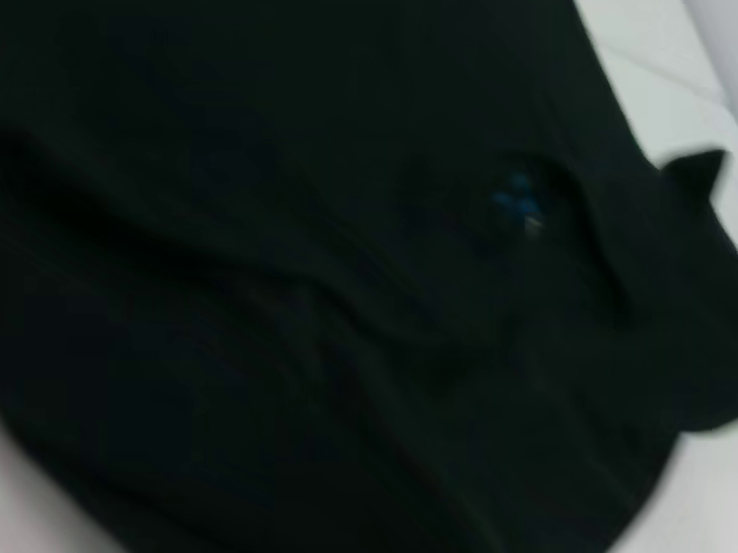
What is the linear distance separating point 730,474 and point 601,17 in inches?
14.32

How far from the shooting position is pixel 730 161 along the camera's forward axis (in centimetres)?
76.8

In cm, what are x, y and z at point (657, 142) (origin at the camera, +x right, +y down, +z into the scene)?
(22.5, -10.5, 63.0)

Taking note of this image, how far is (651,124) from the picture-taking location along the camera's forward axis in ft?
2.078

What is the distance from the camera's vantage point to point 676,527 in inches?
16.00

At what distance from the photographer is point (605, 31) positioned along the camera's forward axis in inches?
25.04

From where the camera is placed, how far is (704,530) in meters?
0.430

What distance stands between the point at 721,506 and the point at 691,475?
0.113 ft

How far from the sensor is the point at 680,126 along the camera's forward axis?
0.691 metres

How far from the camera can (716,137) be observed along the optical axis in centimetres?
76.5

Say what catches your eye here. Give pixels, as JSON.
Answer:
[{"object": "shirt", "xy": [268, 289]}]

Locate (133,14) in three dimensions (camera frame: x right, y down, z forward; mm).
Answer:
(-78, -87, 263)

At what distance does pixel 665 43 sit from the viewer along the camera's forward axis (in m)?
0.761
